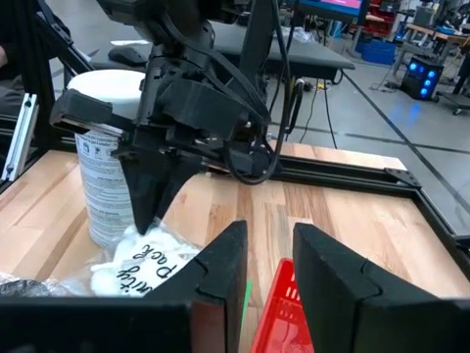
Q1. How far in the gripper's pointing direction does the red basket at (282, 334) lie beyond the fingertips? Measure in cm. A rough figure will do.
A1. 18 centimeters

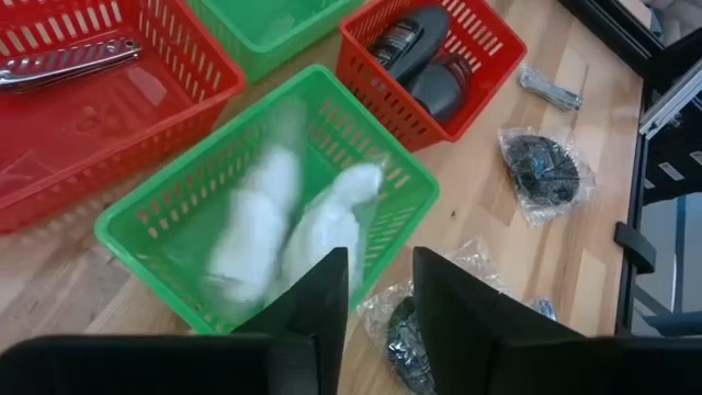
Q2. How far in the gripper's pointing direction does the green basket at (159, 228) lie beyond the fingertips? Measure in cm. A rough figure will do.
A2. 8 centimeters

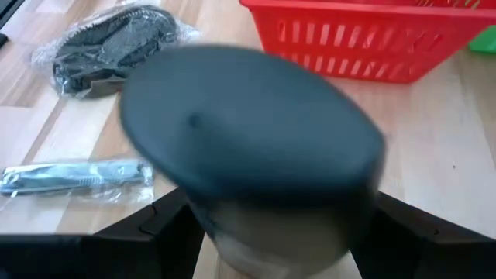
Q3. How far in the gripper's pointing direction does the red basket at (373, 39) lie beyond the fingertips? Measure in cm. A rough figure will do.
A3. 3 centimeters

